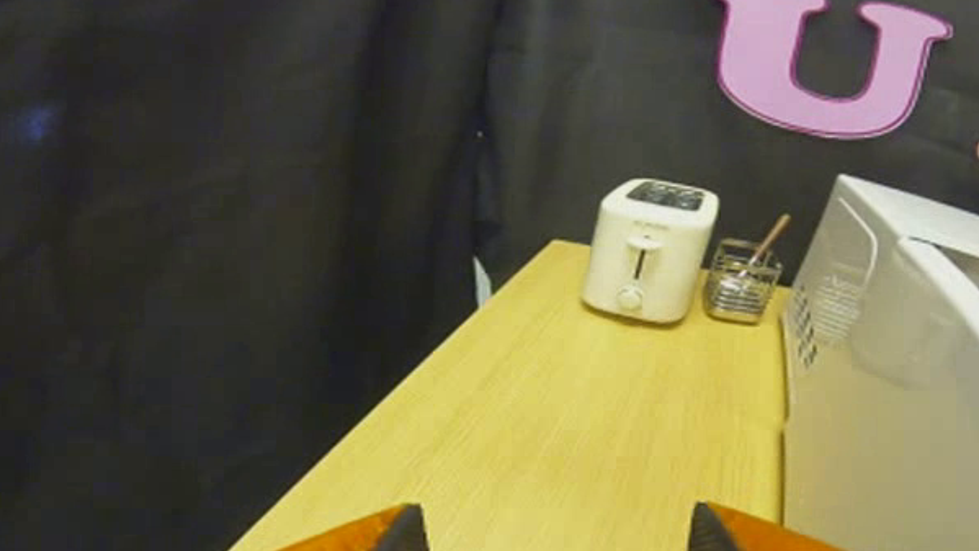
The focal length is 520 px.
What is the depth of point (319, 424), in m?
0.61
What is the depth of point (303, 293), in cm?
51.6
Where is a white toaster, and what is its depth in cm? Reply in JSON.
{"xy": [654, 224], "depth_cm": 51.7}
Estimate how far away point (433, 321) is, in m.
0.81
